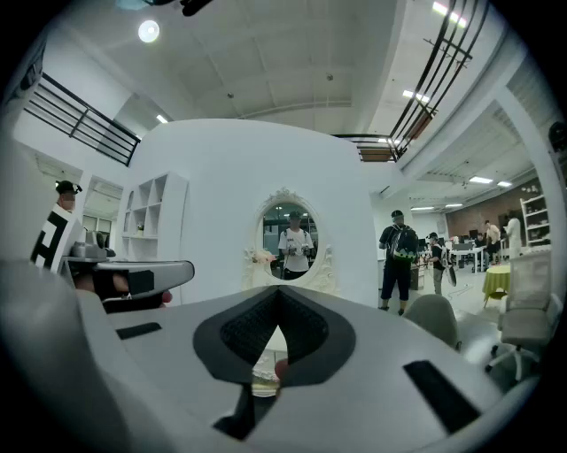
Prompt: What distance separates the spot at pixel (223,279) from the spot at pixel (400,203) (centimetres)? Round it. Write numbers in words.
Response: Four hundred sixty-two centimetres.

Prompt: Find the depth of the spot at pixel (188,114). (Unit: centimetres) Round it. Write numbers in words.
Response: Three hundred twenty-seven centimetres.

Prompt: Relative to the camera, is the spot at pixel (316,310) nearer than the spot at pixel (275,109)?
Response: Yes.

